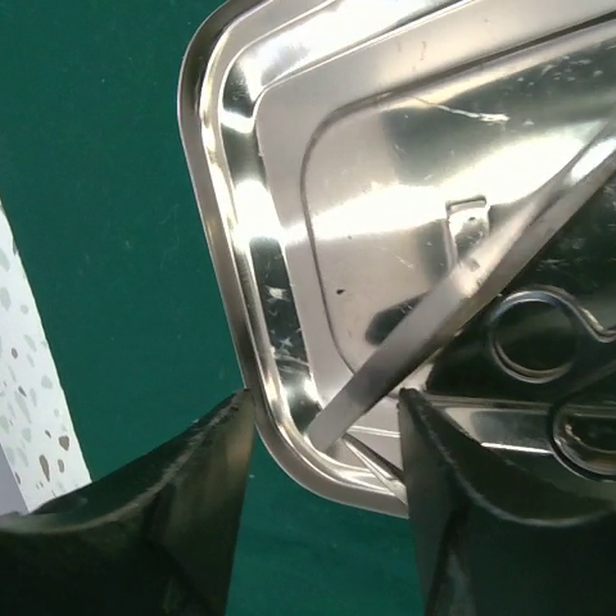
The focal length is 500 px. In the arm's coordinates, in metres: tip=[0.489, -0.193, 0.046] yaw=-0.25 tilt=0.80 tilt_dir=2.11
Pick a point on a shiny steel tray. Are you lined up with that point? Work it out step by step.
Shiny steel tray: pixel (362, 137)
Spot straight below the gripper: (369, 369)
Error right in the picture ≈ -0.003 m
Error up in the picture ≈ 0.073 m
Picture right, in the arm's axes = (cos(yaw), sin(yaw)) = (cos(-0.25), sin(-0.25)) = (0.969, -0.247)
Picture up, in the arm's axes = (-sin(yaw), cos(yaw)) = (0.247, 0.969)
Move = error right * picture right + error up * picture up = -0.003 * (0.969, -0.247) + 0.073 * (0.247, 0.969) = (0.015, 0.071) m
Target = tip + move = (0.489, -0.193) + (0.015, 0.071) = (0.504, -0.122) m
Distance to move = sqrt(0.015^2 + 0.071^2) = 0.073 m
Lined up (within 0.02 m)? 0.073 >= 0.02, so no
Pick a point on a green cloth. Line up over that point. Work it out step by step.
Green cloth: pixel (68, 80)
Spot straight below the gripper: (369, 369)
Error right in the picture ≈ -0.159 m
Error up in the picture ≈ 0.098 m
Picture right, in the arm's axes = (cos(yaw), sin(yaw)) = (cos(-0.25), sin(-0.25)) = (0.969, -0.247)
Picture up, in the arm's axes = (-sin(yaw), cos(yaw)) = (0.247, 0.969)
Move = error right * picture right + error up * picture up = -0.159 * (0.969, -0.247) + 0.098 * (0.247, 0.969) = (-0.130, 0.134) m
Target = tip + move = (0.489, -0.193) + (-0.130, 0.134) = (0.359, -0.059) m
Distance to move = sqrt((-0.130)^2 + 0.134^2) = 0.187 m
Lined up to begin with (within 0.02 m)? 0.187 >= 0.02, so no
